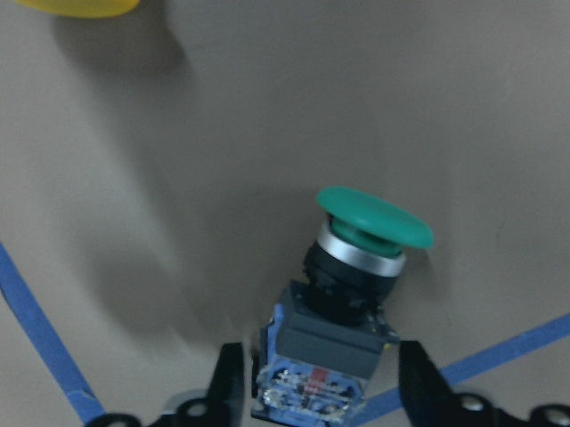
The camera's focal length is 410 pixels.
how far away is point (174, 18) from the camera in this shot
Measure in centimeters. 13.6
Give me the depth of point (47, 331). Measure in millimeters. 155
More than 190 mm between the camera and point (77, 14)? No.
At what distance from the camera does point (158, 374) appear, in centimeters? 16.2
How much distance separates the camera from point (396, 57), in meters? 0.144
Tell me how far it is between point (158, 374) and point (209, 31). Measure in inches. 5.1
